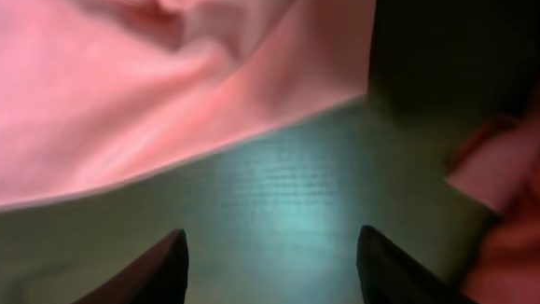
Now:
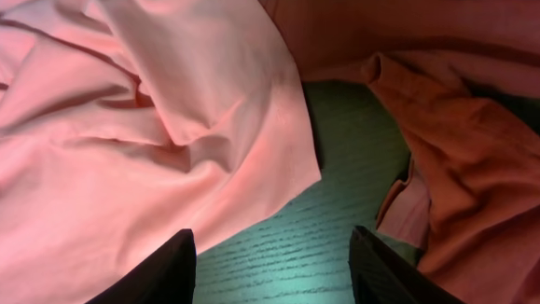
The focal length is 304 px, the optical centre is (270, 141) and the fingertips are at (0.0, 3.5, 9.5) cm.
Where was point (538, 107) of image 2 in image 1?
out of view
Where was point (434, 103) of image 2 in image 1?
out of view
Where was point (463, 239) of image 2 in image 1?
out of view
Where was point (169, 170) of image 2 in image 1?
[148, 43]
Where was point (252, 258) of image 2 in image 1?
[261, 184]
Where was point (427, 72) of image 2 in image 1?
out of view
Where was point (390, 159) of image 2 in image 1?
[495, 80]
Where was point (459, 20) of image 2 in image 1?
out of view
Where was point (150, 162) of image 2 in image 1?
[119, 26]
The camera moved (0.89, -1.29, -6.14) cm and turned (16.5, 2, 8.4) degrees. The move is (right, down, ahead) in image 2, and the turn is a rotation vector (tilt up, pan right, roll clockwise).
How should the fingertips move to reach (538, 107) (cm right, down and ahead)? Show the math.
Same point in image 1: out of view, so can't triangulate
Estimated depth ≈ 16.1 cm
Right of the camera ≈ 14.4 cm
Down from the camera ≈ -1.8 cm
From the fingertips = (right, down, depth) - fingertips = (14.4, -1.8, 16.1) - (0.0, 3.5, 9.5) = (14.4, -5.3, 6.6) cm
Between the fingers? no
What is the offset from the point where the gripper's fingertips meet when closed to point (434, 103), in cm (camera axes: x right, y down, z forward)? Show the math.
Same point in image 1: out of view, so can't triangulate
Estimated depth ≈ 15.6 cm
Right of the camera = (x - centre x) * depth / focal length = (434 - 270) * 15.6 / 304 = 8.4 cm
Down from the camera = (y - centre y) * depth / focal length = (103 - 141) * 15.6 / 304 = -1.9 cm
From the fingertips = (right, down, depth) - fingertips = (8.4, -1.9, 15.6) - (0.0, 3.5, 9.5) = (8.4, -5.4, 6.1) cm
Between the fingers? no
